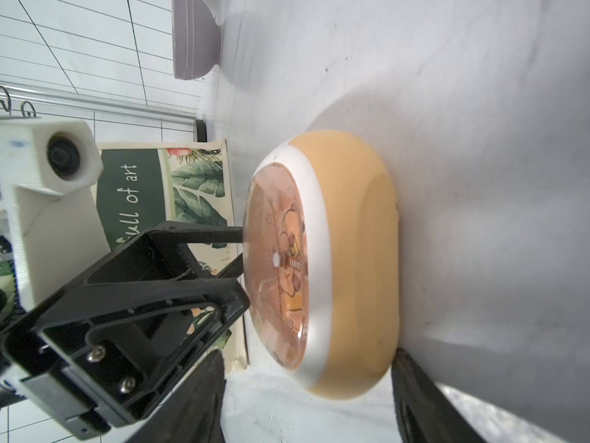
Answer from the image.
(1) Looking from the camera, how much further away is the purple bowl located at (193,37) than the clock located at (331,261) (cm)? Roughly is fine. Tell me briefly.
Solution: Around 28 centimeters deeper.
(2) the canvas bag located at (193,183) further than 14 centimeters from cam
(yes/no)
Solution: yes
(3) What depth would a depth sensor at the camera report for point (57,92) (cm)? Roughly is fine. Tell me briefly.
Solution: Around 69 centimeters.
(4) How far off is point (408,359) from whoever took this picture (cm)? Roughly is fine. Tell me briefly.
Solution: Looks like 8 centimeters.
